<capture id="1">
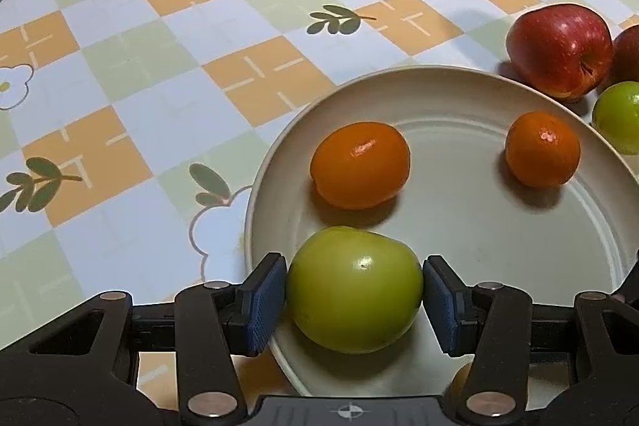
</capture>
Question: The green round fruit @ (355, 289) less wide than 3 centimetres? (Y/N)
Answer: N

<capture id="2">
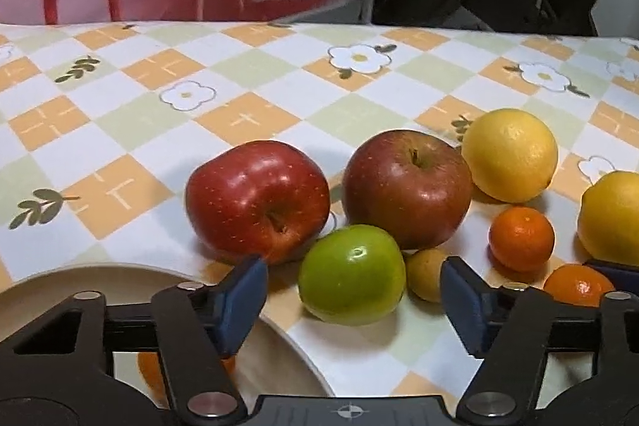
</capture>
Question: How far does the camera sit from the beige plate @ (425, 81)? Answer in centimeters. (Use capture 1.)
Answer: About 24.1 centimetres

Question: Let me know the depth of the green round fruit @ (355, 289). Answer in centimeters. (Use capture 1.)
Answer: About 13.9 centimetres

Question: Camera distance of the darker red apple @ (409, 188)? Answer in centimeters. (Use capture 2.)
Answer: About 22.1 centimetres

